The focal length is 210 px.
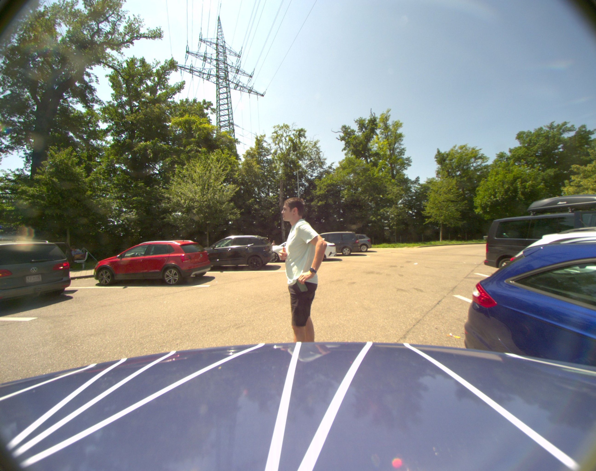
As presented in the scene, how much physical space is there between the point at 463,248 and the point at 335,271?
17.4 meters

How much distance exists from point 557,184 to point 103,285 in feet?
244

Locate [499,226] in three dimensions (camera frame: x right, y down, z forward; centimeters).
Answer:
(655, -36, 685)

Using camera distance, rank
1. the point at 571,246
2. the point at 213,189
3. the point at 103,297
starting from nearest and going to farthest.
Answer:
the point at 571,246 < the point at 103,297 < the point at 213,189

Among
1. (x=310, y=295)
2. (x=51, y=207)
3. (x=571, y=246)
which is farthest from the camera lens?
(x=51, y=207)

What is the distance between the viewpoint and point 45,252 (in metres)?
5.58

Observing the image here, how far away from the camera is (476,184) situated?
3720 cm

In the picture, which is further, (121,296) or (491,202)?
(491,202)

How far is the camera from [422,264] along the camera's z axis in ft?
34.7

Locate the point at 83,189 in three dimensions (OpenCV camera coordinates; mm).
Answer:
(-12271, -2729, 11882)

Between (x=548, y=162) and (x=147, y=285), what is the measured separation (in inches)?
2850

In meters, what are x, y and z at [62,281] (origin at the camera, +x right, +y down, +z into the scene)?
(-6.51, 1.20, 5.75)

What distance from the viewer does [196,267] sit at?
24.0ft

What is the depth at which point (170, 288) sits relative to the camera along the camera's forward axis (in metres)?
6.78

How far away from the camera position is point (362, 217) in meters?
27.3

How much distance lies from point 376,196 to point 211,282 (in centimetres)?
2388

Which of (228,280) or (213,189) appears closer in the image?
(228,280)

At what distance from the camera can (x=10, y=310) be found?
5231mm

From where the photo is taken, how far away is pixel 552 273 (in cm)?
145

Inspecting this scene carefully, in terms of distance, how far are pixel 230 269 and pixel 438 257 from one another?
41.9 feet

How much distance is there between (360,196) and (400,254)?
53.6 ft

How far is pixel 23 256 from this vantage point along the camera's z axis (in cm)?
547

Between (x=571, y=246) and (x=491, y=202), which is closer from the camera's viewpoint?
(x=571, y=246)
